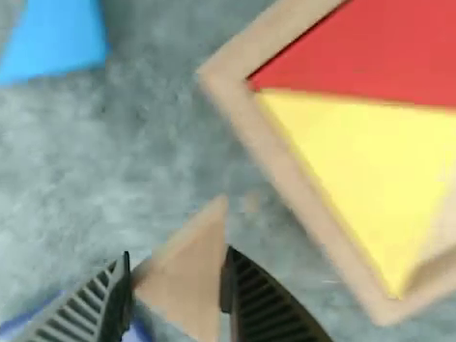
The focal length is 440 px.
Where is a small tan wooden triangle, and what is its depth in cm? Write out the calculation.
Location: (187, 281)
Opposite edges: (136, 267), (221, 274)
Span in the image = √((221 - 136)² + (274 - 267)²) = 85 px
True span ≈ 2.4 cm
Depth = focal length · true span / span in the image = 440 · 2.4 / 85 = 12.4 cm
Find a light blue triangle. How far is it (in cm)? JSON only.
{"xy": [56, 29], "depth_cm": 11.7}
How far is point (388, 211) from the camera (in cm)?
14.7
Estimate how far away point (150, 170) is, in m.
0.147
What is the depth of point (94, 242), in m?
0.159
